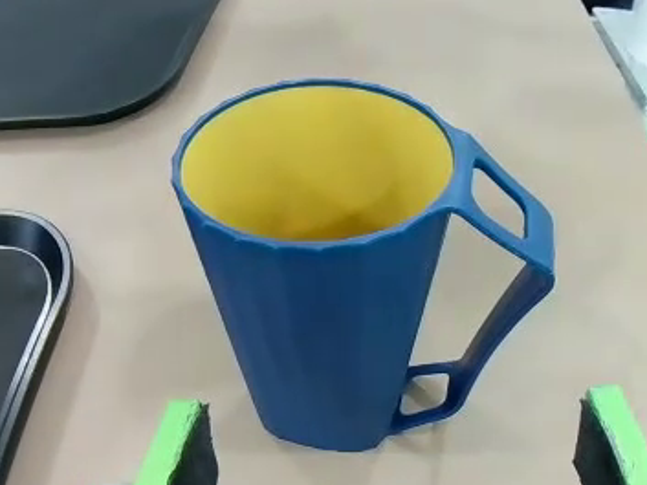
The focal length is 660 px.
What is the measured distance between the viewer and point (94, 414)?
255 mm

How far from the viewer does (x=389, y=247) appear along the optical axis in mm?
157

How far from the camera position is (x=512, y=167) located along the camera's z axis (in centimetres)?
36.0

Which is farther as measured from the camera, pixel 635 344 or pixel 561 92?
pixel 561 92

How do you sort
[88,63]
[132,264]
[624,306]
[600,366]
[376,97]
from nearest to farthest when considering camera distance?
[376,97]
[600,366]
[624,306]
[132,264]
[88,63]

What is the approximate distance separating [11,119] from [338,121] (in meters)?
0.294

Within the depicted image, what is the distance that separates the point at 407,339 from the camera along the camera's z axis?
19.8 cm

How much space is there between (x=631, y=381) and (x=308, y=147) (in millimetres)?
165

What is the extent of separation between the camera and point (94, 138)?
0.400 metres

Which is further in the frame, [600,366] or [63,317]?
[63,317]

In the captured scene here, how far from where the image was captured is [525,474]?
0.227 meters

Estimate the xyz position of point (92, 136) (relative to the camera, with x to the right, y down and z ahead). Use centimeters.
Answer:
(-14.7, -6.6, 40.0)

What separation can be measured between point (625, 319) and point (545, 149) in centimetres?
13.2

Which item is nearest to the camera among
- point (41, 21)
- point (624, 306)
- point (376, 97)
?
point (376, 97)

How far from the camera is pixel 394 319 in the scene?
18.1 cm

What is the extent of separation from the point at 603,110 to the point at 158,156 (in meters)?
0.284

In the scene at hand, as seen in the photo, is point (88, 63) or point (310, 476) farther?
point (88, 63)

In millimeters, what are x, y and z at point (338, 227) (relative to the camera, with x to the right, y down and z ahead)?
(5, -5, 235)

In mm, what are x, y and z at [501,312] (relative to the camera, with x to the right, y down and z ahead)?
(55, 22, 199)

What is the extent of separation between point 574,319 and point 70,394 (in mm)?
222

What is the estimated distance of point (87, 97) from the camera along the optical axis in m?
0.430

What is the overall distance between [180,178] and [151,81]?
29.6 cm

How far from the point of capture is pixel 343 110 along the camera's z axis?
0.208m
